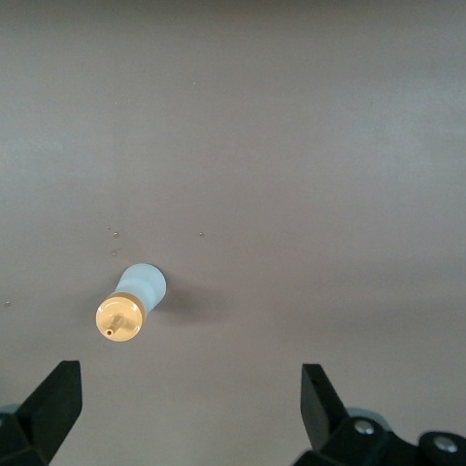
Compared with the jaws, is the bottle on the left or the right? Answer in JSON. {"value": "left"}
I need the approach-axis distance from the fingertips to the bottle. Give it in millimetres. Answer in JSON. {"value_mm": 255}
